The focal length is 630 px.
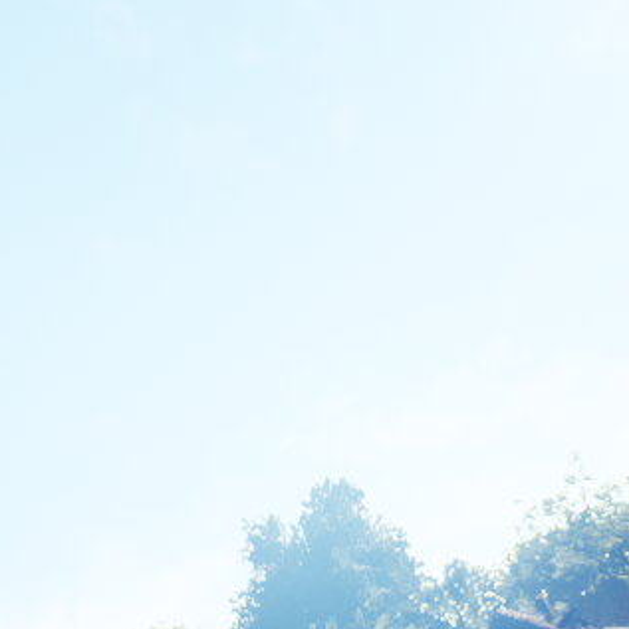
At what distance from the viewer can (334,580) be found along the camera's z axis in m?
68.8

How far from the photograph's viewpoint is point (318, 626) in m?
67.5

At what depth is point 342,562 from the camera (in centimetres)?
6969

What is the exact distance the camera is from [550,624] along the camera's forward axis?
50.0 metres
